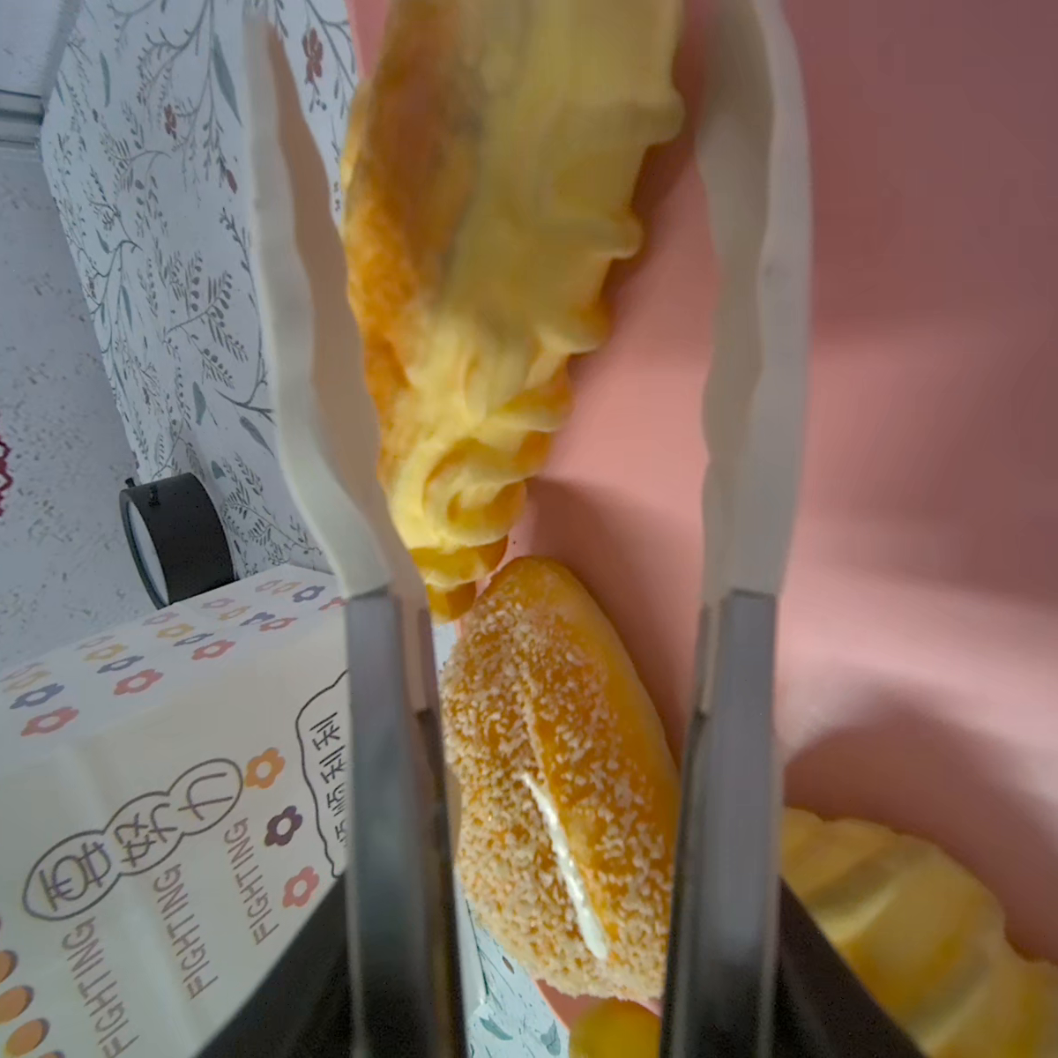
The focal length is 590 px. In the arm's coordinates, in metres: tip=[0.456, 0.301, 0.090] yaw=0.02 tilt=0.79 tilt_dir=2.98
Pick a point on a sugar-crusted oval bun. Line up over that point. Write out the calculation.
Sugar-crusted oval bun: pixel (552, 725)
Where the gripper would land: (746, 678)
Offset right in the image ≈ -0.025 m
Offset up in the image ≈ -0.005 m
Image right, in the arm's axes = (cos(yaw), sin(yaw)) = (cos(0.02), sin(0.02)) = (1.000, 0.020)
Image up, in the arm's axes = (-sin(yaw), cos(yaw)) = (-0.020, 1.000)
Move = offset right * image right + offset up * image up = -0.025 * (1.000, 0.020) + (-0.005) * (-0.020, 1.000) = (-0.025, -0.005) m
Goal = tip + move = (0.456, 0.301) + (-0.025, -0.005) = (0.431, 0.296) m
Length of the move = sqrt((-0.025)^2 + (-0.005)^2) = 0.025 m
Lined up to begin with (within 0.02 m)? 0.025 >= 0.02, so no
